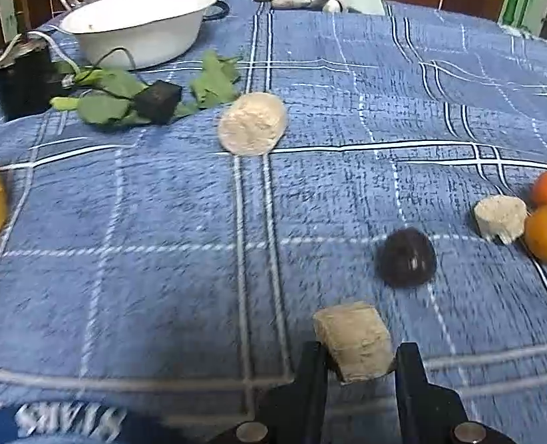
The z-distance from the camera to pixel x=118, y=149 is 24.5 cm.
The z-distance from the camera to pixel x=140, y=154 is 24.2 cm.
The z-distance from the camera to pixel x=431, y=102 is 30.3 cm.
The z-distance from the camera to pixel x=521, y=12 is 87.1 cm.
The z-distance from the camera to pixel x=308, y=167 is 23.4 cm.
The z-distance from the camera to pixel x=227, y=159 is 23.9 cm.
